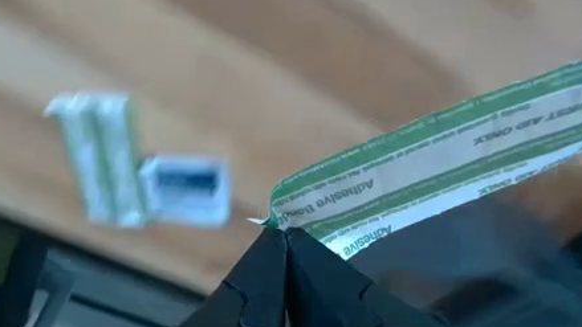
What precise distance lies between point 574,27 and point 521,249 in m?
0.16

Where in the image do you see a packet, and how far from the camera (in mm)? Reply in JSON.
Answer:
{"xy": [184, 183], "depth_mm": 272}

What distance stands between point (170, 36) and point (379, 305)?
181mm

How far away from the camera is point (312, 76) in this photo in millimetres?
227

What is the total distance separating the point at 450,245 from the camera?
0.31 m

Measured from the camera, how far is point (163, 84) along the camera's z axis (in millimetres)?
226

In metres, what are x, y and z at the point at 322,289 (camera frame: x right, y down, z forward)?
(0.005, 0.021, 0.073)

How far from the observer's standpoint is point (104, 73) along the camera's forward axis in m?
0.22

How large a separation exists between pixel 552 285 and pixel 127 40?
1.049 ft

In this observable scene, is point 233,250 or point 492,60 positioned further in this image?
point 233,250

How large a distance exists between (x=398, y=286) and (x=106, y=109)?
0.786ft

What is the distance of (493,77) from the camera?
0.23 m

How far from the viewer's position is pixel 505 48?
22.0 cm

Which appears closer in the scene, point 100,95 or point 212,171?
point 100,95

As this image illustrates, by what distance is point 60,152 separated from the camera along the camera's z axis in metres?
0.25

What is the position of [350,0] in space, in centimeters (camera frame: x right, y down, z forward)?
(2.7, -7.5, 20.2)

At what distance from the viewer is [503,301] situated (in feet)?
1.07

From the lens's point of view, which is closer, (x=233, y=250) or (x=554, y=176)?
(x=554, y=176)
